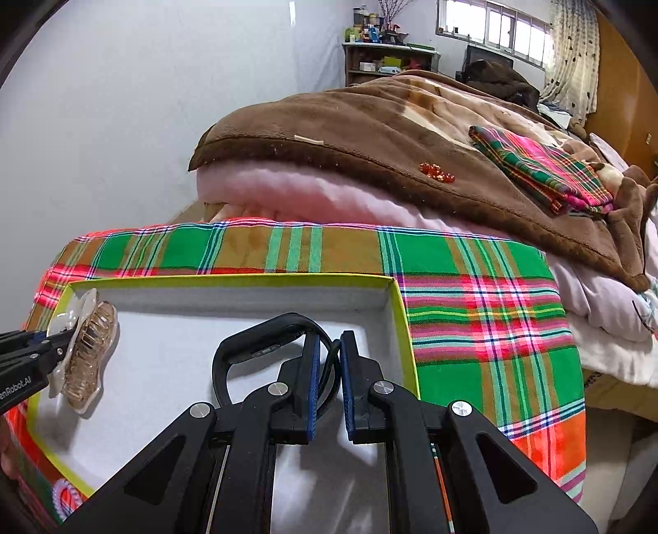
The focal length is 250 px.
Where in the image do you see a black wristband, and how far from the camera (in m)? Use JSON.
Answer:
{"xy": [247, 341], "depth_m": 0.117}

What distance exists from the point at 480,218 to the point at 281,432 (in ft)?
0.97

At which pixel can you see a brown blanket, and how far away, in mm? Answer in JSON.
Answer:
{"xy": [370, 131], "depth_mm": 327}

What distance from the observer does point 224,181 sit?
0.32 metres

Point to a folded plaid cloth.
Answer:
(543,168)

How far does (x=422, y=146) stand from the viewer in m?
0.36

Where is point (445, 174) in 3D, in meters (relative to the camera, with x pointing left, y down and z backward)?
(-0.171, -0.146, -0.317)

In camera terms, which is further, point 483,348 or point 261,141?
point 261,141

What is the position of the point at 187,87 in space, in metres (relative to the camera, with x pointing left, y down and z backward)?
(0.547, -0.739, -0.668)

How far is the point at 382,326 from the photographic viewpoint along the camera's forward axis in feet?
0.46

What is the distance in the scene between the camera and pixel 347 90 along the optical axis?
450mm

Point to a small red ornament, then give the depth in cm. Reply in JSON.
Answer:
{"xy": [436, 173], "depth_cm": 31.3}

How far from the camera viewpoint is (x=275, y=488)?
0.09m

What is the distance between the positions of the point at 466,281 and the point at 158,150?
1.03m

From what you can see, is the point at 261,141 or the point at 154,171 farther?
the point at 154,171

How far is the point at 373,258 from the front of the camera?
17.9cm

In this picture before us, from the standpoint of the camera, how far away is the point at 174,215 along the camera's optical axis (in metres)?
0.91

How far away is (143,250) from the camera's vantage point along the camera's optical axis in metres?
0.20

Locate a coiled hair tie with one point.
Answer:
[65, 496]

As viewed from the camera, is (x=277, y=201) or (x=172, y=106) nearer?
(x=277, y=201)

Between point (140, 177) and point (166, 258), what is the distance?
0.82 m

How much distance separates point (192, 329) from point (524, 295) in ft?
0.80
